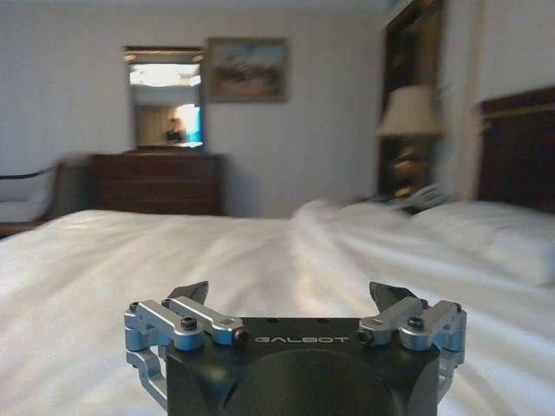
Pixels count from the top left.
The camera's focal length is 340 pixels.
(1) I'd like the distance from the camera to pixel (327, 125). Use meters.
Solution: 3.453 meters.
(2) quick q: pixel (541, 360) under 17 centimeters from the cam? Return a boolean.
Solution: False
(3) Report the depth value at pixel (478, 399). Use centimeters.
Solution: 34.5 centimeters.
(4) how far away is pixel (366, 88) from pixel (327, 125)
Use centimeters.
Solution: 52.8 centimeters.
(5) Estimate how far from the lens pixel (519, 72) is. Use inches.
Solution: 61.8 inches.
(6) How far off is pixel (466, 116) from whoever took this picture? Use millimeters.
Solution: 1979 millimeters.
